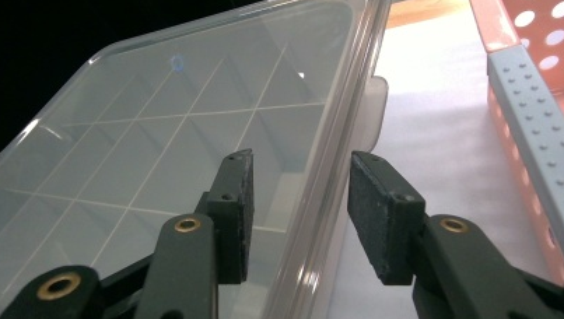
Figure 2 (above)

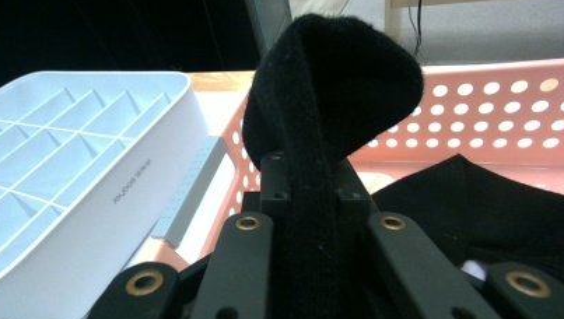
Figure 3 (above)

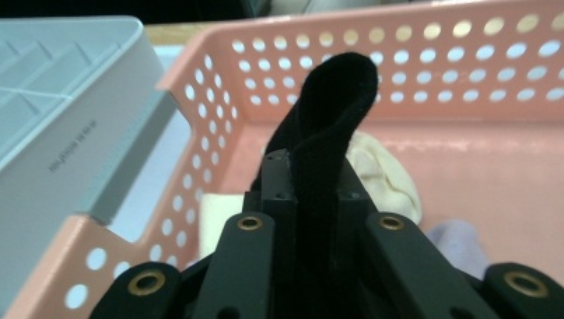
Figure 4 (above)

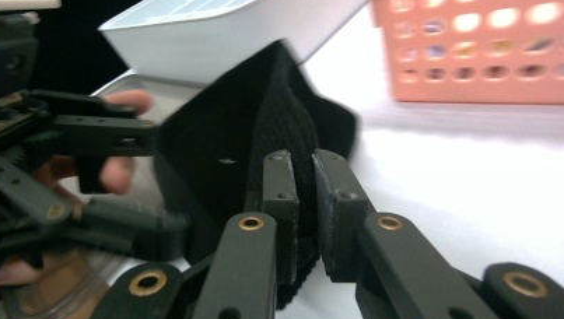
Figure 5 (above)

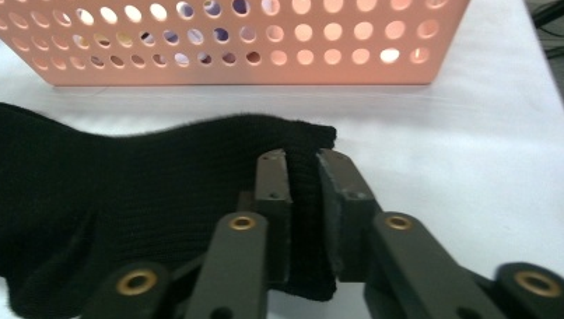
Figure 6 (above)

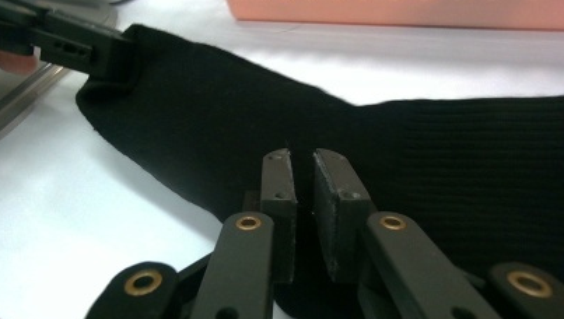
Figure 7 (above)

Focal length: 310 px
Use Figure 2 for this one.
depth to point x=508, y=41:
11.6 centimetres
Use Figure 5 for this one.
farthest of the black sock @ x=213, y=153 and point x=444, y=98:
point x=444, y=98
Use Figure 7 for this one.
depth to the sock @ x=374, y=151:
10.3 centimetres
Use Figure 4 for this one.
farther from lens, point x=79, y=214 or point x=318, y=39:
point x=318, y=39
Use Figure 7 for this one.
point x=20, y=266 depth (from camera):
12.5 centimetres
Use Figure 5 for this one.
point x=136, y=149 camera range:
16.5 centimetres
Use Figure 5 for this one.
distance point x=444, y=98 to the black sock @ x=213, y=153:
14.7 centimetres
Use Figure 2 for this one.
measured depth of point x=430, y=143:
19.9 centimetres
